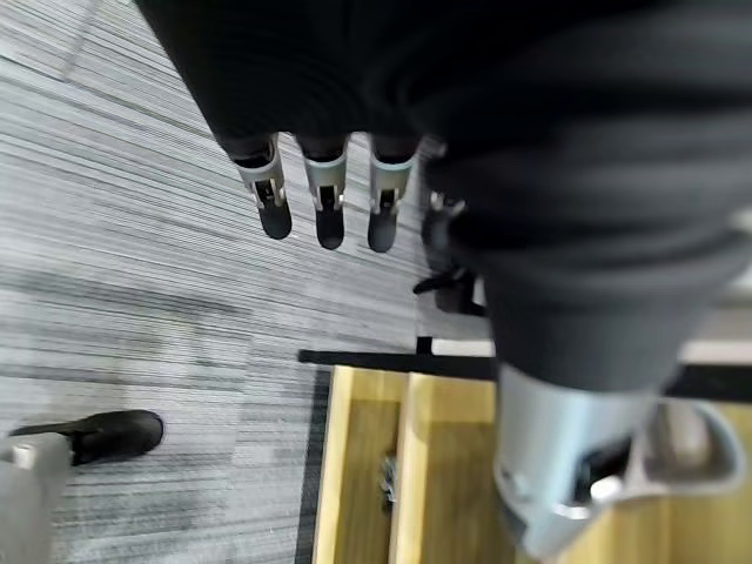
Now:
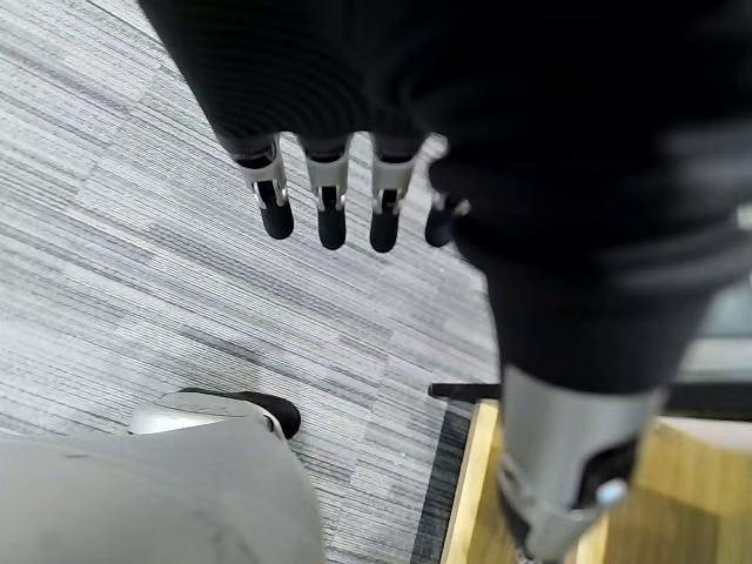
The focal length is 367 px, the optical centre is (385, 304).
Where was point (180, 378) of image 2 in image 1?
[6, 418]
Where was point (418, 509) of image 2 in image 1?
[302, 463]
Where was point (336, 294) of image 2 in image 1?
[176, 285]
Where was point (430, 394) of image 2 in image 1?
[300, 360]
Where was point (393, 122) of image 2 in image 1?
on the gripper
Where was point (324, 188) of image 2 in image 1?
on the gripper
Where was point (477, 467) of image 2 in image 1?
[345, 422]
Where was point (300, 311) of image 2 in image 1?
[136, 314]
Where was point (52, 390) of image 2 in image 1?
out of view
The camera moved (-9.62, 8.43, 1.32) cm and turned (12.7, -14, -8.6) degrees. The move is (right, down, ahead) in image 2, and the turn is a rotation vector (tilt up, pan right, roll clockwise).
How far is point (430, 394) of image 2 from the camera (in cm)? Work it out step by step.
Match in image 1: (300, 360)
Lens distortion: small
Without the rotation = (300, 360) rotated by (-12.7, 14, 8.6) degrees = (375, 437)
Disparity in x = 375 - 430 = -55 px
Pixels from centre = 375 - 385 = -10 px
Depth = (focal length * move right - pixels from centre * move ahead) / disparity = (367 * (-9.62) - (-10) * 1.32) / (-55) = (-3530.54 - (-13.2)) / (-55) = -3517.34 / (-55) = 64.0 cm
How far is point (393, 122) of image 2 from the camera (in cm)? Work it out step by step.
Match in image 1: it moves with the camera, so can't triangulate
Depth ≈ 8.3 cm
